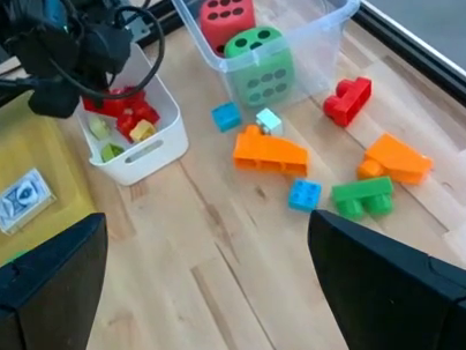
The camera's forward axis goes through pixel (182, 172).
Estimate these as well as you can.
Q1. Determine the vector, in centimeters, from the camera's origin to the green die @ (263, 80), with components along x right, y down, z forward.
A1. 10.3, -10.8, 46.1

